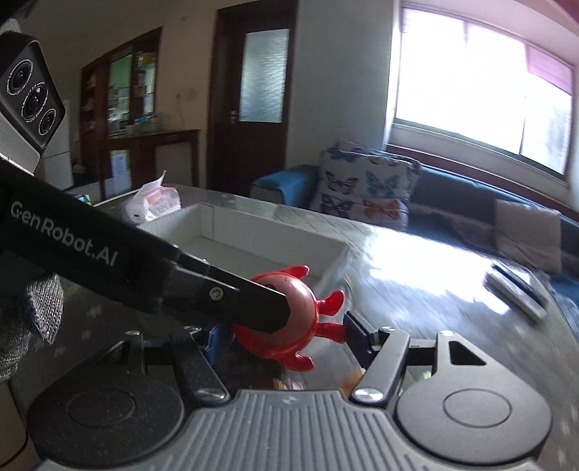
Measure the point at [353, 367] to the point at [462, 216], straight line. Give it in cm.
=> About 188 cm.
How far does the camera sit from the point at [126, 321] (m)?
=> The point at [126, 321] sits about 0.29 m away.
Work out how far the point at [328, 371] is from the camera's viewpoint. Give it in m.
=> Looks like 0.27 m.
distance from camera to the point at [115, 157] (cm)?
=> The point at [115, 157] sits about 407 cm away.
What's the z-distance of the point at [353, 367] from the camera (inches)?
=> It's 11 in away.
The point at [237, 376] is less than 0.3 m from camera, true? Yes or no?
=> Yes
